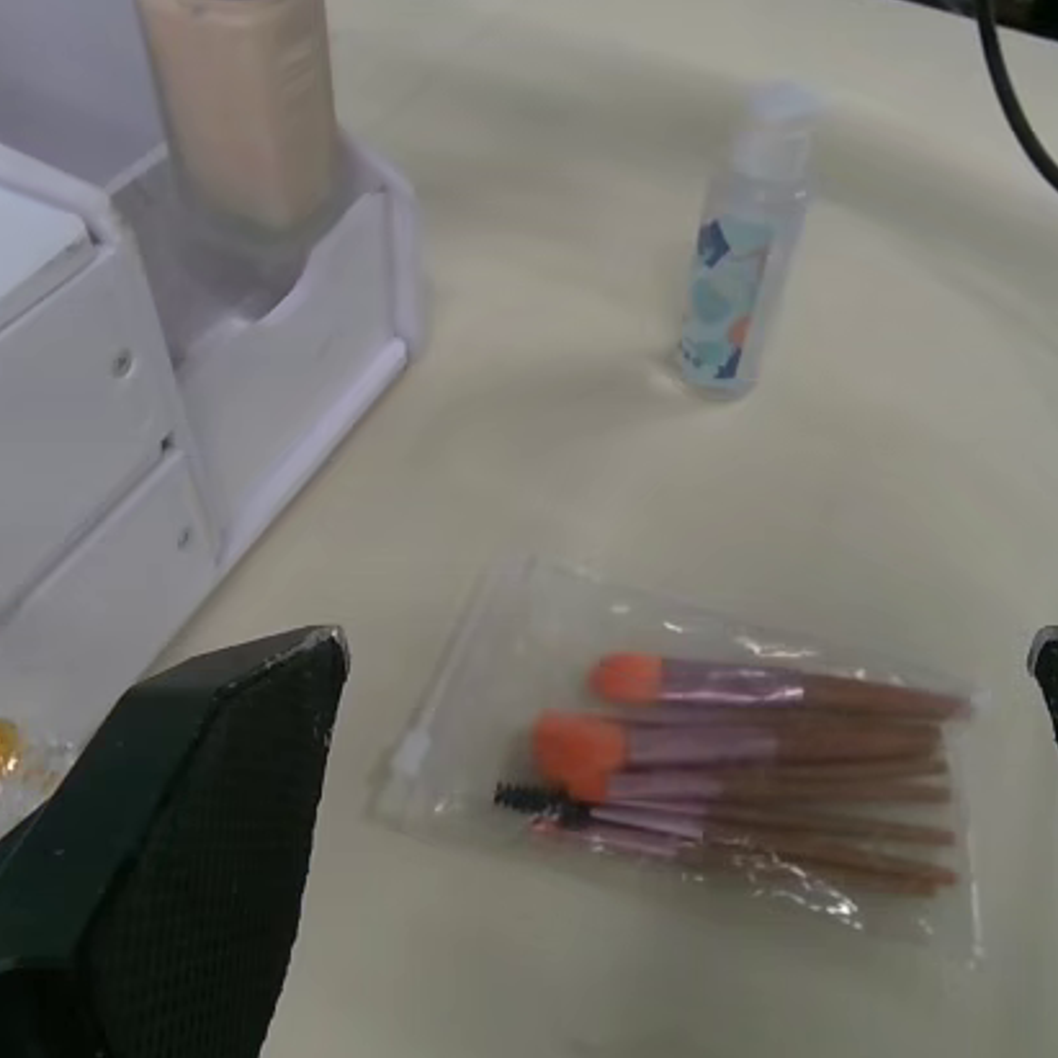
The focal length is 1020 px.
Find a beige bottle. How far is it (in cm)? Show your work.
Location: (235, 32)
Opposite edges: (163, 110), (330, 94)
Apparent span = √((330 - 163)² + (110 - 94)²) = 168 px
True span ≈ 4.3 cm
Depth = focal length × true span / apparent span = 1020 × 4.3 / 168 = 26.1 cm
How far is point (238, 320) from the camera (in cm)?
27.2
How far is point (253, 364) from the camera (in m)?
0.273
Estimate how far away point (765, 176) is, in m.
0.303
